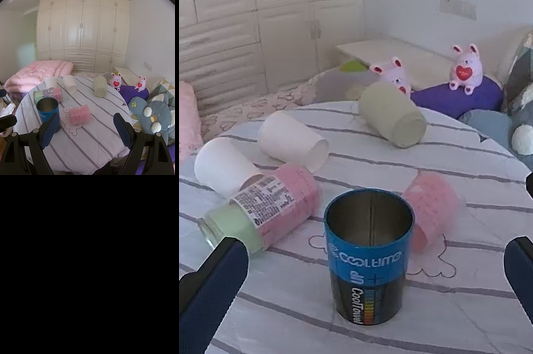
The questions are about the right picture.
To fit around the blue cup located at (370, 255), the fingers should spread 0.06 m.
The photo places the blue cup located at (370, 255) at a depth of 0.19 m.
